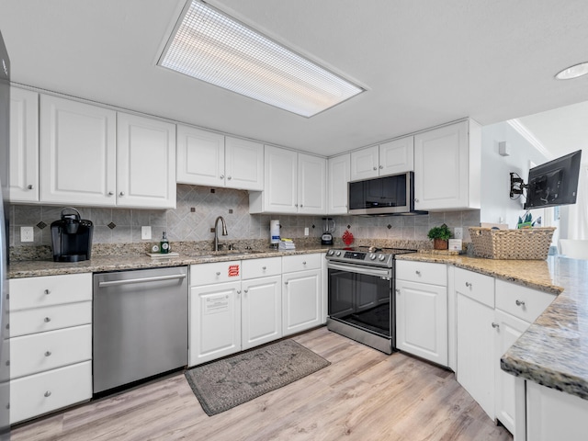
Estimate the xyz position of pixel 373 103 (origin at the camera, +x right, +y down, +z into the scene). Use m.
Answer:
(0.61, -0.91, 2.13)

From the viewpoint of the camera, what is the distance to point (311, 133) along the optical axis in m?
2.81

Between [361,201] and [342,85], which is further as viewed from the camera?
[361,201]

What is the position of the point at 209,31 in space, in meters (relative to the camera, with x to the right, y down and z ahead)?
(-0.42, -0.95, 1.39)

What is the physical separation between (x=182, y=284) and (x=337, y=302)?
1.70 meters

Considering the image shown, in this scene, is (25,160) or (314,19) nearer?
(314,19)

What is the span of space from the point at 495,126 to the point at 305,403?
327cm

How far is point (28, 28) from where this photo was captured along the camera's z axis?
52.8 inches

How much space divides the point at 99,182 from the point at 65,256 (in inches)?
23.4

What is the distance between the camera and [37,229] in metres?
2.14

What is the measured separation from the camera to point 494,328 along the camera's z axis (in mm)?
1617

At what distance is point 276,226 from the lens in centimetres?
336

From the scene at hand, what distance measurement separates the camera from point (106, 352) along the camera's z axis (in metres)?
1.87

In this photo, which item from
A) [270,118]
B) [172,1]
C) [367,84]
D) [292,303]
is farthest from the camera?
[292,303]

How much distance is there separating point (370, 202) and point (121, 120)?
8.19ft

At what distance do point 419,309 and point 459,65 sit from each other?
186 centimetres

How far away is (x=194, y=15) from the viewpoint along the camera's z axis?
1.28m

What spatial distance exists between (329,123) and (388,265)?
1428 millimetres

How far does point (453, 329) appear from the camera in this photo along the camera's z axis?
217 centimetres

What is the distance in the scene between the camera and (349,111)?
2287 mm

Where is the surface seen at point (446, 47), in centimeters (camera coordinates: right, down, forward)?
(81, -92, 147)

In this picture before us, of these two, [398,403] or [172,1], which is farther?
[398,403]

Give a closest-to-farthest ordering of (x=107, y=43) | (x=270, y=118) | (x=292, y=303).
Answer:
(x=107, y=43) < (x=270, y=118) < (x=292, y=303)
